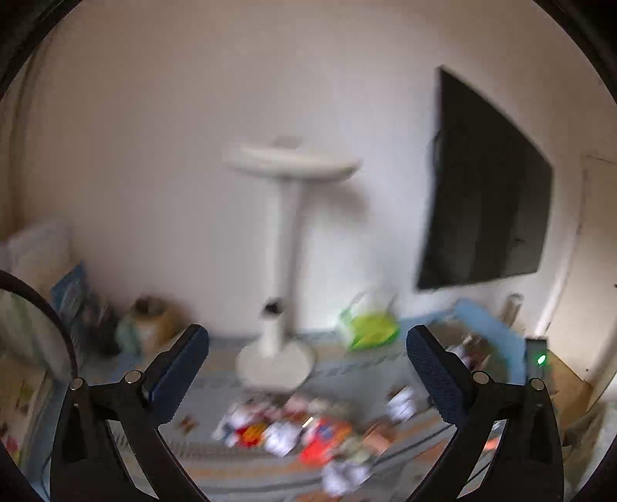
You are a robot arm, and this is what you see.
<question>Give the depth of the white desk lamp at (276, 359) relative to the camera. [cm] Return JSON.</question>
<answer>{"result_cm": 46.1}</answer>
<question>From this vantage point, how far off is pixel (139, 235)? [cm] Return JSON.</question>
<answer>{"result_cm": 40.0}</answer>
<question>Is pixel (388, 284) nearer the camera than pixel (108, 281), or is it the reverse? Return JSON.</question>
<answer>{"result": "pixel (108, 281)"}</answer>
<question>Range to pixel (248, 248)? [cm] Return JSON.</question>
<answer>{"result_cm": 47.2}</answer>
